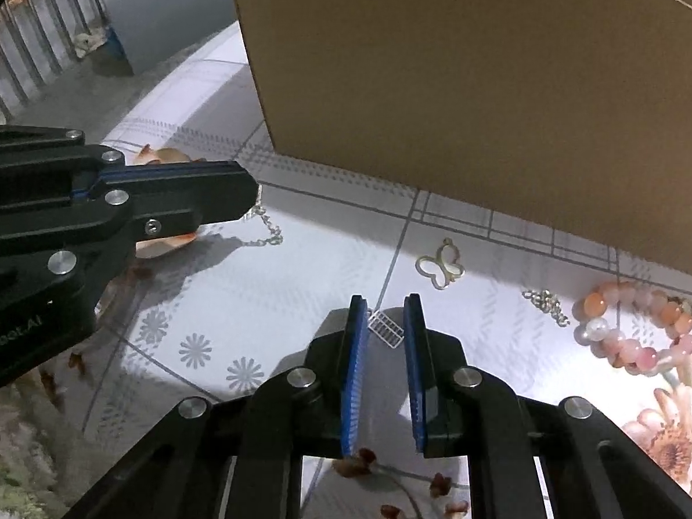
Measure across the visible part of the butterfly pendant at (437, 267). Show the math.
True size ~ 1.7 cm
Edge pixels: (425, 277), (459, 252)
Apparent size = sqrt((459 - 425)**2 + (277 - 252)**2) = 42 px
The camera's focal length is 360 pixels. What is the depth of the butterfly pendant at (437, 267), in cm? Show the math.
Depth = focal length * true size / apparent size = 360 * 1.7 / 42 = 14.6 cm
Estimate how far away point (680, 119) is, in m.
0.081
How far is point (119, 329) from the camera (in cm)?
12.1
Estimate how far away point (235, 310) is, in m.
0.131
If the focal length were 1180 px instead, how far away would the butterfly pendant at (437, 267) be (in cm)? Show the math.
Depth = focal length * true size / apparent size = 1180 * 1.7 / 42 = 47.8 cm
